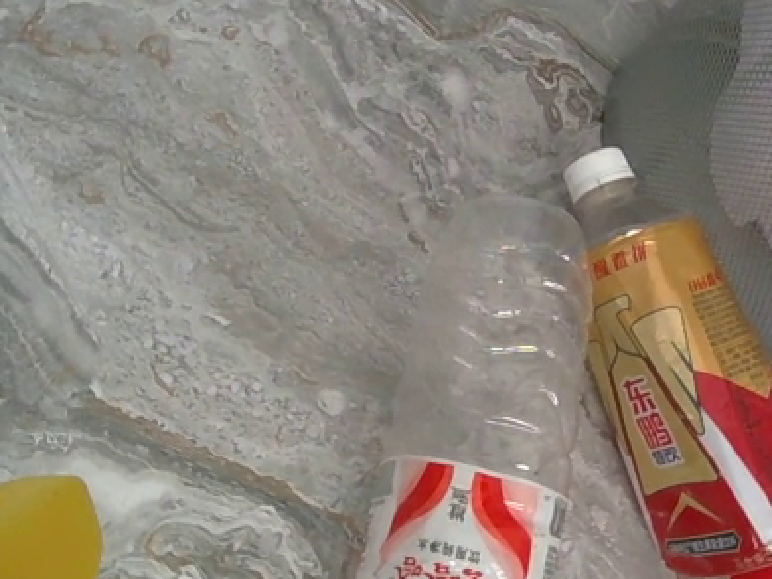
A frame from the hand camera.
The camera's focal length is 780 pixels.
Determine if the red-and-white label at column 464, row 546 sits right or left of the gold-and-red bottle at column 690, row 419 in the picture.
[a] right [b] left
[b] left
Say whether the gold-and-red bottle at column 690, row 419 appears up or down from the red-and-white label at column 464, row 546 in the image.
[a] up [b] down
[a] up
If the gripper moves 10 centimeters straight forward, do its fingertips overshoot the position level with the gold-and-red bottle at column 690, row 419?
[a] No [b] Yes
[a] No
